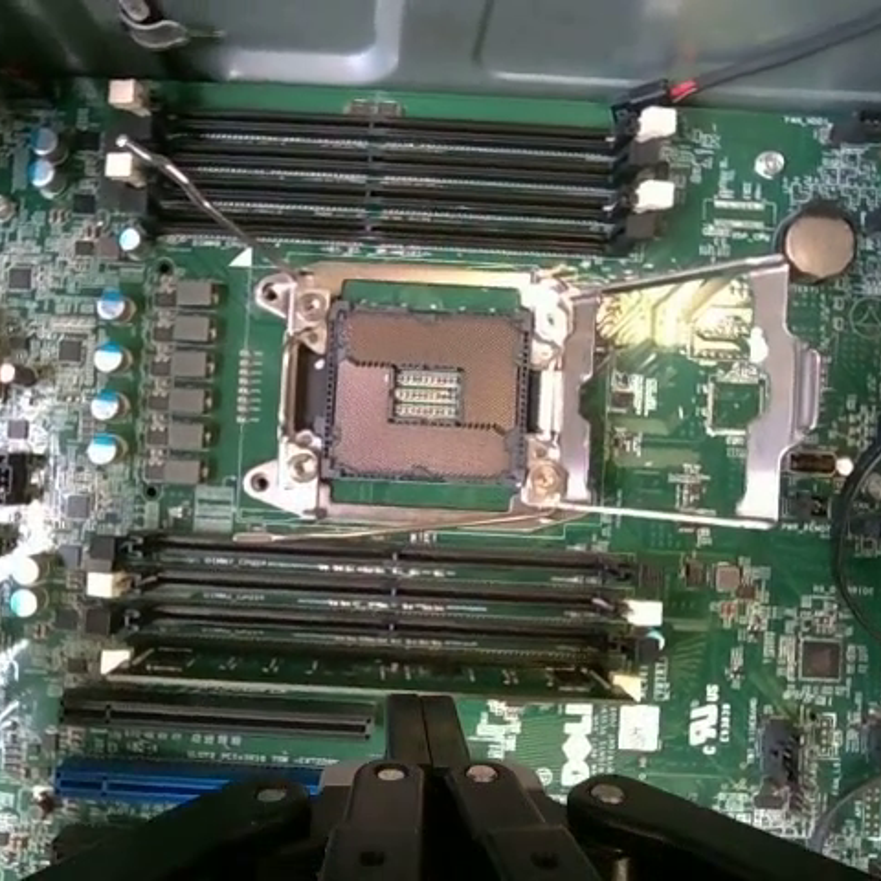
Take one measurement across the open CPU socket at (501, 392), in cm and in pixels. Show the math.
Real span ≈ 13.4 cm
Endpoints: (281, 392), (819, 392)
Apparent span = 819 − 281 = 538 px
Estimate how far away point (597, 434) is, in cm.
21.4
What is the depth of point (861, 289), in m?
0.21
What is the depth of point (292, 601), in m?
0.21
